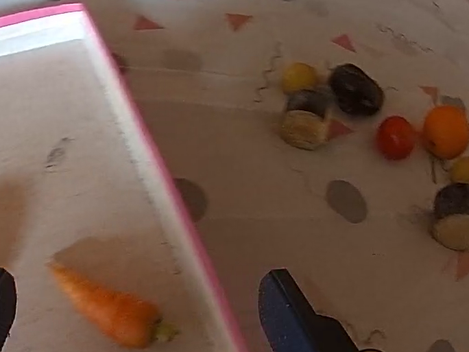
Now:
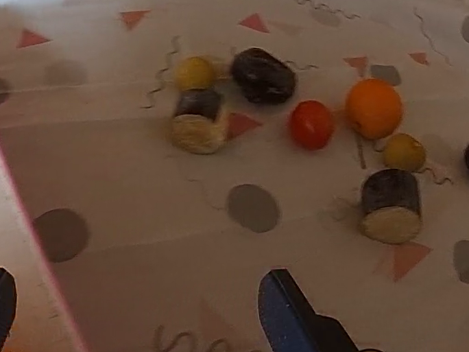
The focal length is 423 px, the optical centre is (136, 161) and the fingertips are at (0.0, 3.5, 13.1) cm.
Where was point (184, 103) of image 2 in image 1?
[295, 101]
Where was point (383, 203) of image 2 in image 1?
[454, 210]
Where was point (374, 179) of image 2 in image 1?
[445, 190]
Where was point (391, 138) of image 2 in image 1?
[458, 160]
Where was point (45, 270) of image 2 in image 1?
[177, 228]
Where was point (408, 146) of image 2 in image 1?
out of view
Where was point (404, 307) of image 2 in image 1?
[462, 304]
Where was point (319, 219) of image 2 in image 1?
[398, 220]
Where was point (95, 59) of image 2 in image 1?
[206, 51]
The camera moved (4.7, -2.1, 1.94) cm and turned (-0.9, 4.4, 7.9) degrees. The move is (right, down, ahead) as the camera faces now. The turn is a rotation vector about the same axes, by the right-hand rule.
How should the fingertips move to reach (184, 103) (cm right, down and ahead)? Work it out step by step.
Same point in image 1: (295, 101)
Lens distortion: too large to triangulate
Depth by eye ≈ 23.0 cm
Right of the camera = (x - centre x) × depth / focal length = (184 - 136) × 23.0 / 423 = 2.6 cm
Down from the camera = (y - centre y) × depth / focal length = (103 - 161) × 23.0 / 423 = -3.2 cm
From the fingertips = (right, down, depth) - fingertips = (2.6, -3.2, 23.0) - (0.0, 3.5, 13.1) = (2.6, -6.7, 9.9) cm
Between the fingers? no
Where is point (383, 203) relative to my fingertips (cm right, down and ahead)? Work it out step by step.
Same point in image 1: (454, 210)
Lens distortion: too large to triangulate
Depth by eye ≈ 19.0 cm
Right of the camera ≈ 12.7 cm
Down from the camera ≈ 2.2 cm
From the fingertips = (right, down, depth) - fingertips = (12.7, 2.2, 19.0) - (0.0, 3.5, 13.1) = (12.7, -1.3, 5.9) cm
Between the fingers? no
